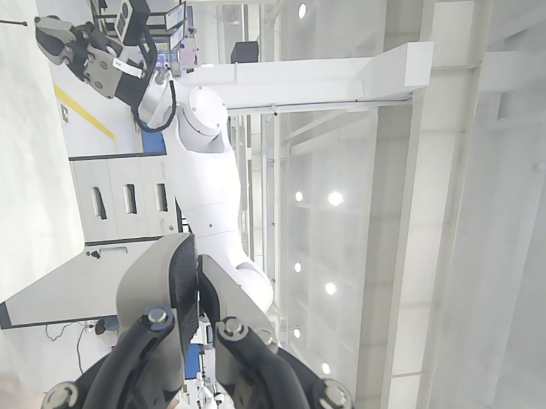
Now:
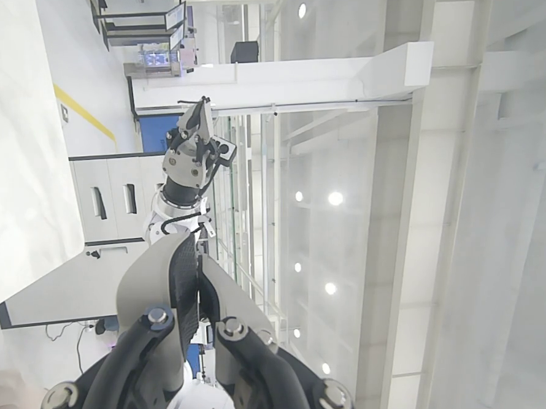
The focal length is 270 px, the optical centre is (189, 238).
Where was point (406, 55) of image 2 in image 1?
[406, 55]
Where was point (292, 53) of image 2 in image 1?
[292, 53]
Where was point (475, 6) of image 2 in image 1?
[475, 6]
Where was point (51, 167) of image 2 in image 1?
[51, 167]
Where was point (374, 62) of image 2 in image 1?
[374, 62]
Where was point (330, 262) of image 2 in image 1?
[330, 262]
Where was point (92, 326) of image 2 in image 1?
[92, 326]
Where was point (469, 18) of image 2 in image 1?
[468, 18]
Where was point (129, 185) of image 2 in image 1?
[129, 185]
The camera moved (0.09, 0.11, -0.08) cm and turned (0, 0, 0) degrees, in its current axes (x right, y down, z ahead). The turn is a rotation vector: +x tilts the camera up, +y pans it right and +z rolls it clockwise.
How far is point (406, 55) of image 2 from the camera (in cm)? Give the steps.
Match in image 1: (406, 55)
Lens distortion: small
Corrected for the turn = (406, 55) rotated by (0, 0, 0) degrees = (406, 55)
Disparity in x = 406 - 406 = 0 px, too small to triangulate
Depth by eye: about 212.3 cm
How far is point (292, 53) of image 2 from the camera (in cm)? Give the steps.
Match in image 1: (292, 53)
Lens distortion: small
Corrected for the turn = (292, 53) rotated by (0, 0, 0) degrees = (292, 53)
Disparity in x = 292 - 292 = 0 px, too small to triangulate
Depth by eye: about 342.9 cm
